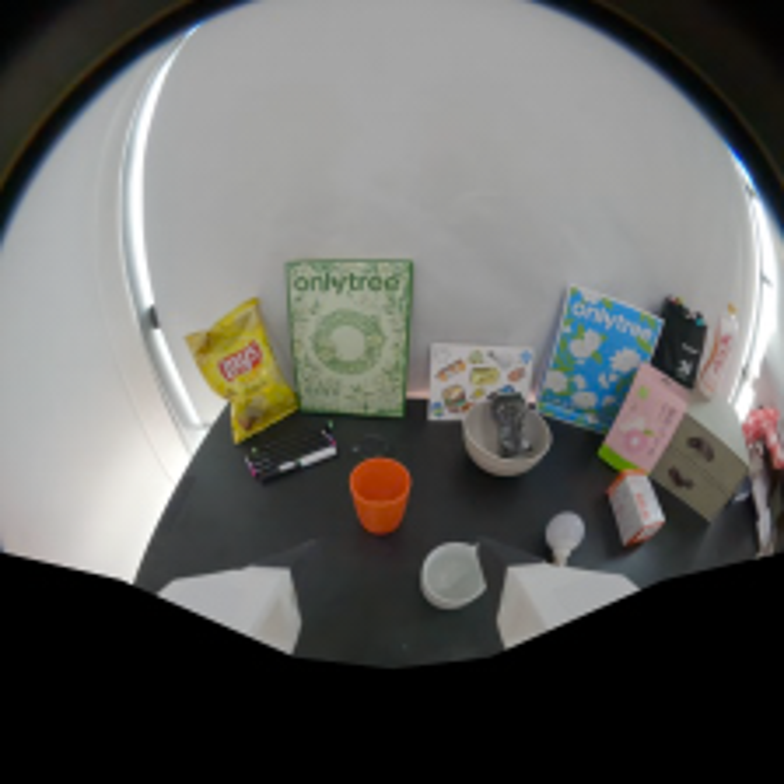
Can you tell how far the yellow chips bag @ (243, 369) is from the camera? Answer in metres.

0.492 m

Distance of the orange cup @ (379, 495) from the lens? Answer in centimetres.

41.4 cm

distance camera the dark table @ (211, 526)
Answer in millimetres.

369 mm

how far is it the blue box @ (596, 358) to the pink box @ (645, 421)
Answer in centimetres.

15.6 cm

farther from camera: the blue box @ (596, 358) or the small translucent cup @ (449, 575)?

the blue box

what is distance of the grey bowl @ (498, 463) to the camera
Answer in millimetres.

415 mm

